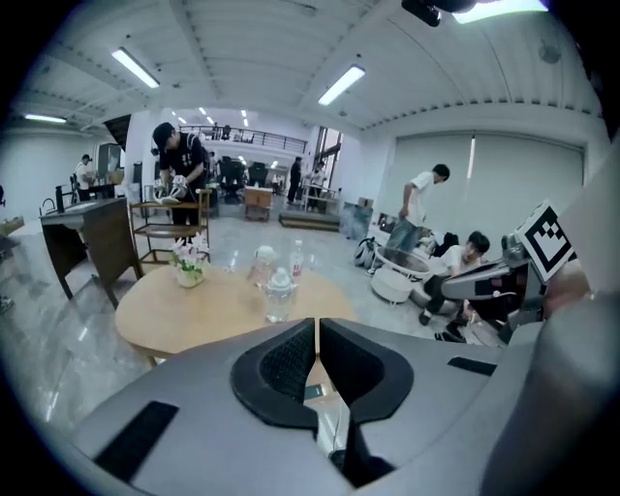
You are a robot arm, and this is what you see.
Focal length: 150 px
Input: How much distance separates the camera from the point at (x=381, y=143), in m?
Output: Maybe 2.856 m.
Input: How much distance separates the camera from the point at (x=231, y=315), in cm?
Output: Estimated at 45.1 cm.
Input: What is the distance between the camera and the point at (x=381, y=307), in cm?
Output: It's roughly 129.5 cm from the lens.
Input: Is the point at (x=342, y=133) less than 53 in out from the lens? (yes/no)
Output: no
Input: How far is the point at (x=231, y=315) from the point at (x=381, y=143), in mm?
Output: About 4051 mm apart.
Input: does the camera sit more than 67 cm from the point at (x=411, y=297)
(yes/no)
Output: yes
